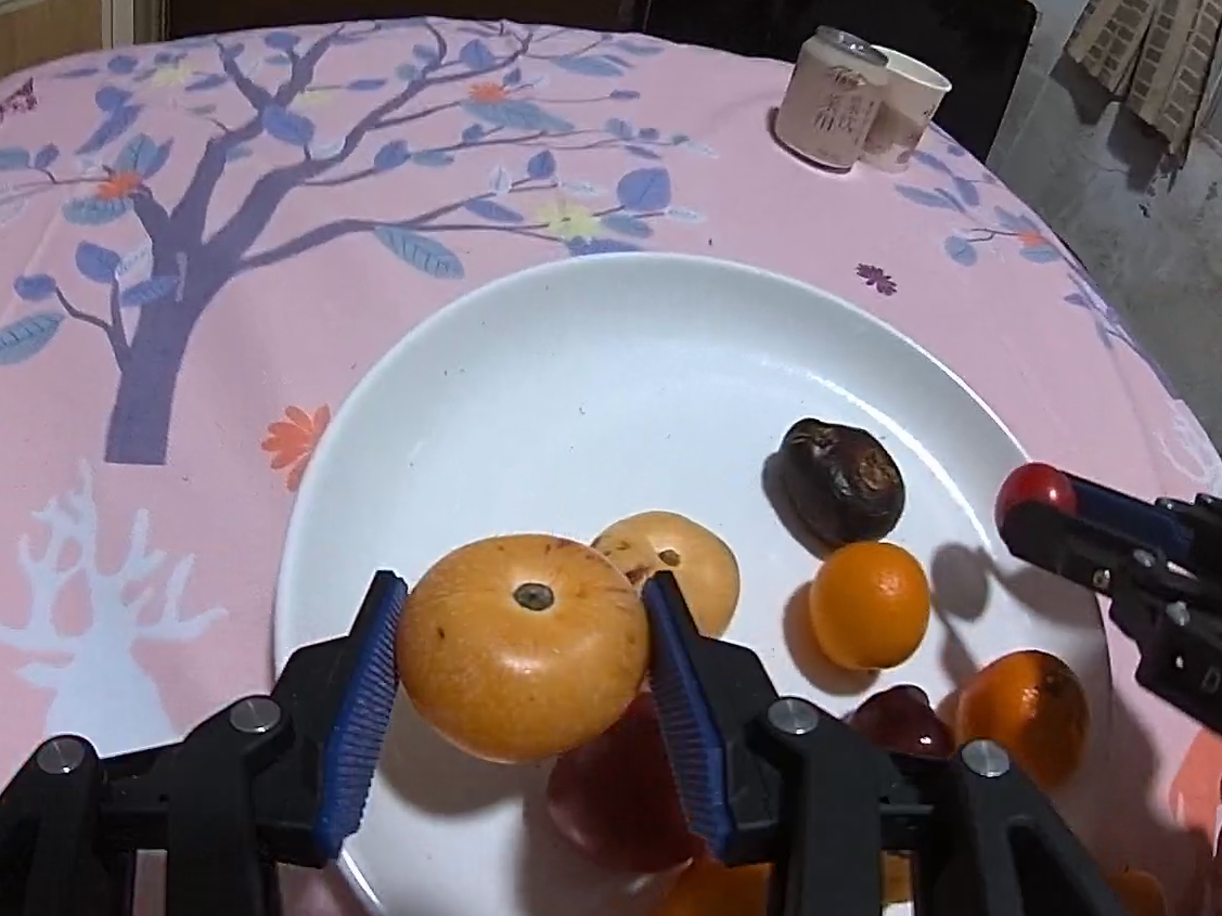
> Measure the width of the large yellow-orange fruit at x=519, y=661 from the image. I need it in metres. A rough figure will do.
My estimate is 0.04 m.
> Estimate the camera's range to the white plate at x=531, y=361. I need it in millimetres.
Around 213 mm.
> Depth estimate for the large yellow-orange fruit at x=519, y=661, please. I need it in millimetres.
That's 96 mm.
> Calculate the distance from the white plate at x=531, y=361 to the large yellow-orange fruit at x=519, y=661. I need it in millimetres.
Around 130 mm.
